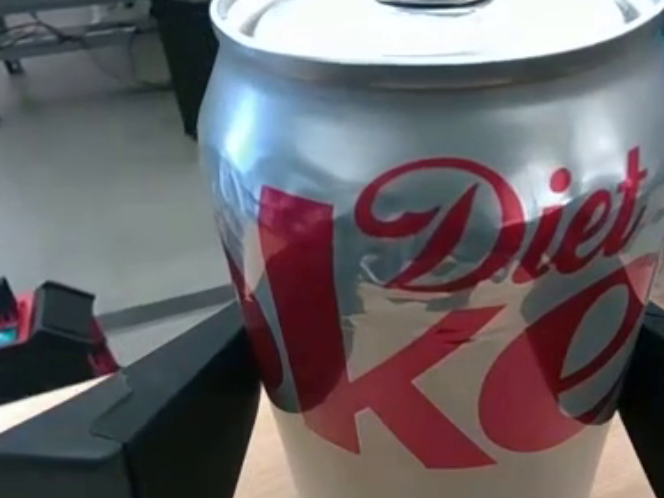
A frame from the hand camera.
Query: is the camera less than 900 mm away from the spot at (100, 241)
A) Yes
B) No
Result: B
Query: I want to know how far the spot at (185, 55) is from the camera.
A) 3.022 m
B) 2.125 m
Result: B
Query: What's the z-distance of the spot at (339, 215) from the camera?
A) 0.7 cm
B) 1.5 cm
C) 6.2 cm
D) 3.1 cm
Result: C
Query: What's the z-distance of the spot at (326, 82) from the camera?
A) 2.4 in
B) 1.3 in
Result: A
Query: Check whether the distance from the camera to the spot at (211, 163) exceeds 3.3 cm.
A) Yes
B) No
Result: A
